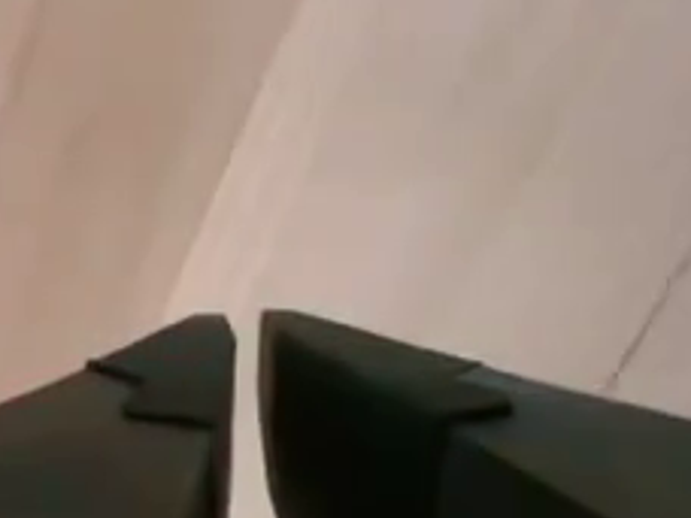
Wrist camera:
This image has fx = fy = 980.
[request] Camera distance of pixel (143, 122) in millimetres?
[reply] 157 millimetres
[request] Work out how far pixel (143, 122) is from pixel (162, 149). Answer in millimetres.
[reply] 5 millimetres
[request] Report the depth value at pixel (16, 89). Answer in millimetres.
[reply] 161 millimetres
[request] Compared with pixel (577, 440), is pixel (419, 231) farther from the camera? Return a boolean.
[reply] true
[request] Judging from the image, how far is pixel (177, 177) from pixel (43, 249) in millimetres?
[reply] 30 millimetres
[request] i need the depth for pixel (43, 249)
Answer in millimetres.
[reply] 169 millimetres
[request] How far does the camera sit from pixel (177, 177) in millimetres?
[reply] 159 millimetres
